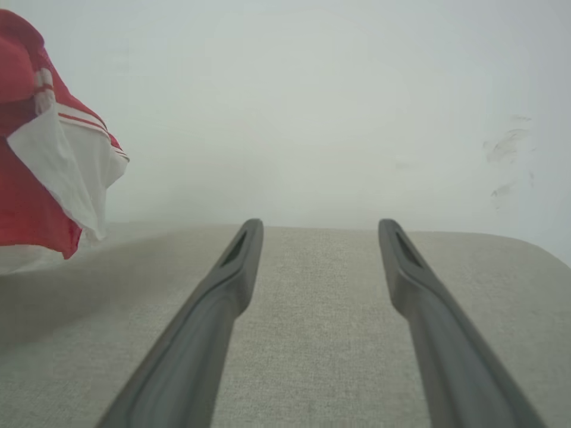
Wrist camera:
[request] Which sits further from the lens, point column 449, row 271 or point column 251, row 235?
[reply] point column 449, row 271
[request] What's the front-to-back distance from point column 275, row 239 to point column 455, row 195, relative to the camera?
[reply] ~0.129 m
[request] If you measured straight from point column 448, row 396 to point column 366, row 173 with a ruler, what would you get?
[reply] ~0.553 m
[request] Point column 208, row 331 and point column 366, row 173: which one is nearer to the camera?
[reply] point column 208, row 331
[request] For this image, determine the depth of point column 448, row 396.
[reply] ~0.055 m
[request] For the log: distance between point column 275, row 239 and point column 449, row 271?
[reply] ~0.241 m
